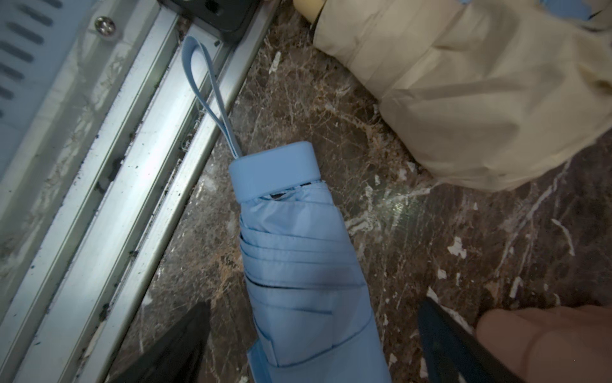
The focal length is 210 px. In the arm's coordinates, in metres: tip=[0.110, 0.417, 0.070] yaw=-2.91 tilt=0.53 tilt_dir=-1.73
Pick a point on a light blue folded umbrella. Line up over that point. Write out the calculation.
Light blue folded umbrella: at (297, 251)
Where the gripper would land: (303, 293)
Offset right in the picture ≈ -0.003 m
Offset up in the picture ≈ 0.021 m
Picture right, in the arm's axes = (cos(yaw), sin(yaw)) = (cos(-2.91), sin(-2.91)) = (-0.973, -0.230)
Picture up, in the arm's axes = (-sin(yaw), cos(yaw)) = (0.230, -0.973)
Move = offset right × picture right + offset up × picture up = -0.003 × (-0.973, -0.230) + 0.021 × (0.230, -0.973) = (0.008, -0.020) m
Target = tip + move = (0.110, 0.417) + (0.008, -0.020) = (0.118, 0.397) m
Length of the move = √(0.008² + (-0.020)²) = 0.022 m
Lined up before the move (within 0.02 m)? 0.022 ≥ 0.02, so no
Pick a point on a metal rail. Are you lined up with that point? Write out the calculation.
Metal rail: at (99, 166)
Where the gripper would land: (303, 293)
Offset right in the picture ≈ -0.121 m
Offset up in the picture ≈ 0.067 m
Picture right, in the arm's axes = (cos(yaw), sin(yaw)) = (cos(-2.91), sin(-2.91)) = (-0.973, -0.230)
Picture up, in the arm's axes = (-sin(yaw), cos(yaw)) = (0.230, -0.973)
Move = offset right × picture right + offset up × picture up = -0.121 × (-0.973, -0.230) + 0.067 × (0.230, -0.973) = (0.133, -0.037) m
Target = tip + move = (0.110, 0.417) + (0.133, -0.037) = (0.243, 0.380) m
Length of the move = √(0.133² + (-0.037)²) = 0.138 m
Lined up (within 0.02 m)? 0.138 ≥ 0.02, so no
